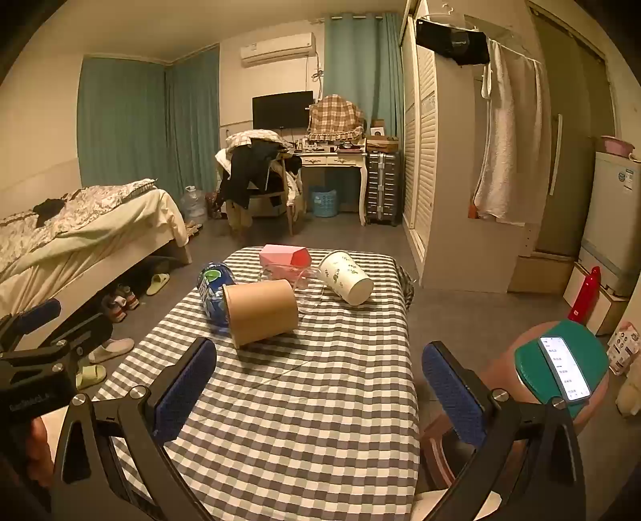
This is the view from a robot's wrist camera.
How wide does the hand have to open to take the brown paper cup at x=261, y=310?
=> 3.5 inches
